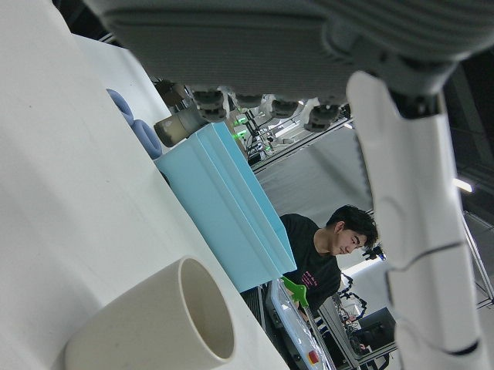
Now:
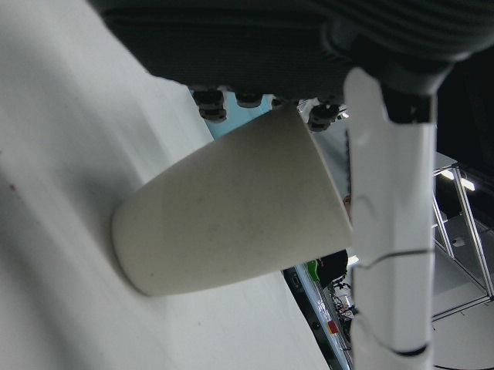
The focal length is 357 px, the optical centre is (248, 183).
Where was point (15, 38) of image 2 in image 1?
out of view
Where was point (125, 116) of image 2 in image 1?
[82, 242]
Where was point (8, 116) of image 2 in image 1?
out of view
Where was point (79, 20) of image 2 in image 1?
[42, 172]
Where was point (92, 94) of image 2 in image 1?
[52, 240]
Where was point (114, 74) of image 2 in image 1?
[74, 205]
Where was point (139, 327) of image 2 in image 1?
out of view
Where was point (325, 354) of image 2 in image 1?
out of view
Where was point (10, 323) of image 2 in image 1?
out of view
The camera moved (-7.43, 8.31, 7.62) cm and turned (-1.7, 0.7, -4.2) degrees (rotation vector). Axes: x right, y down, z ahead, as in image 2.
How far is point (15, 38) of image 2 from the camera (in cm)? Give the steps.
Match in image 1: out of view, so can't triangulate
Estimated depth: about 17.2 cm
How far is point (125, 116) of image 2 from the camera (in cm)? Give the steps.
Match in image 1: (82, 242)
Lens distortion: small
Without the rotation = (82, 242) rotated by (1.7, -0.7, 4.2) degrees = (74, 219)
Parallax in y = 219 - 116 = 103 px
Pixels from centre = 219 - 183 = 36 px
Depth = (focal length * move down - pixels from centre * move ahead) / parallax = (357 * 8.31 - 36 * 7.62) / 103 = (2966.67 - 274.32) / 103 = 2692.35 / 103 = 26.1 cm
